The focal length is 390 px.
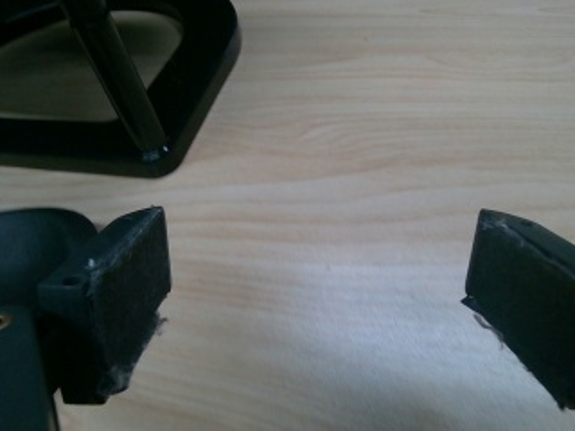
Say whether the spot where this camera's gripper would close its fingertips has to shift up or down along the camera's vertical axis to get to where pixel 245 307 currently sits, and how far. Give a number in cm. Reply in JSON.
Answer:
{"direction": "down", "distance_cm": 2.6}

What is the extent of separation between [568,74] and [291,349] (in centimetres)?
20.8

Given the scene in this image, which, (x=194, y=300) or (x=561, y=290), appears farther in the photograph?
(x=194, y=300)

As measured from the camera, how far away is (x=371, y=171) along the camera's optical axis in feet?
0.60

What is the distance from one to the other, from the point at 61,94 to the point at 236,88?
0.12 meters

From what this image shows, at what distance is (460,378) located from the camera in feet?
0.40

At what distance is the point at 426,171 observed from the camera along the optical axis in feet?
0.59

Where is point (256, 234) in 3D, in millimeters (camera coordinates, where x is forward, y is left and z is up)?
(168, 14, -8)

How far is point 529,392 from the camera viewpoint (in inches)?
4.65

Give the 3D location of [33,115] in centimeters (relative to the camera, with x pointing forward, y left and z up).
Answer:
(25.1, 16.5, 6.5)

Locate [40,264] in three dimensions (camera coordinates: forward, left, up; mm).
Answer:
(144, 92, -19)

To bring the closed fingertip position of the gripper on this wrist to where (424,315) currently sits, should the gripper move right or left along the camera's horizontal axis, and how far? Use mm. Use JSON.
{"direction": "right", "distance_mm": 40}

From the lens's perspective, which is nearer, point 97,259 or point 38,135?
point 97,259

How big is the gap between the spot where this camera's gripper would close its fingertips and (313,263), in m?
0.04

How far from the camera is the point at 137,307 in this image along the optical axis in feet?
0.27

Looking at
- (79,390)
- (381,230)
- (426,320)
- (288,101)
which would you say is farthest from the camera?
(288,101)

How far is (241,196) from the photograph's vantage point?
0.600 ft

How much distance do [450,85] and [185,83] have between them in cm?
15.0

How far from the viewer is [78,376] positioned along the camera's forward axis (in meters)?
0.07

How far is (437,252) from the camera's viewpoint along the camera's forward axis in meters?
0.15

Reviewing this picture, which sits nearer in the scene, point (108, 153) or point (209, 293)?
point (209, 293)

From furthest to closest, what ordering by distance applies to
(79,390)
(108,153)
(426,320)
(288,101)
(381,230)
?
1. (288,101)
2. (108,153)
3. (381,230)
4. (426,320)
5. (79,390)

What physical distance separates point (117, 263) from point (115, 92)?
0.391ft

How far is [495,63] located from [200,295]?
0.21 meters

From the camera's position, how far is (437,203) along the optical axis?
0.17m

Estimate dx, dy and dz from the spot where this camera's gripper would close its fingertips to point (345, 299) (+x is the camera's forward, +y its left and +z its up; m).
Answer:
(0.032, -0.014, -0.022)

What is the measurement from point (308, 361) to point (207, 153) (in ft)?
0.40
